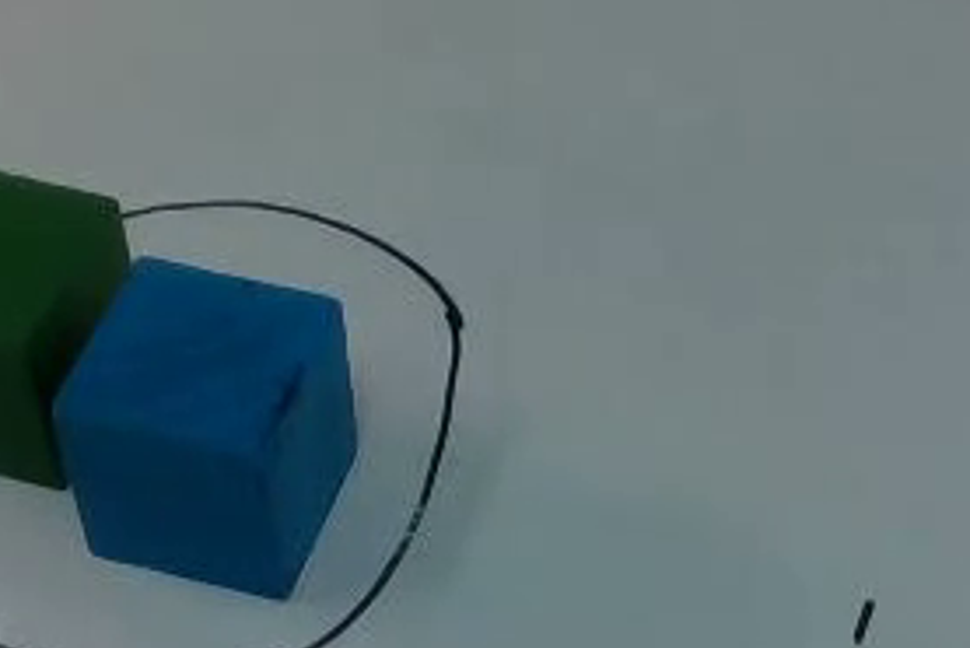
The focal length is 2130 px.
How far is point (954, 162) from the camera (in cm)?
58.6
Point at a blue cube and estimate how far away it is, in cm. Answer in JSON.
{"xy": [204, 411], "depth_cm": 45.2}
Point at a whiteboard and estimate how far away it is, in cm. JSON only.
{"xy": [828, 288], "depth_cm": 55.2}
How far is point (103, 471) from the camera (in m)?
0.465
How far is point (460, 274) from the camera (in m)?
0.555
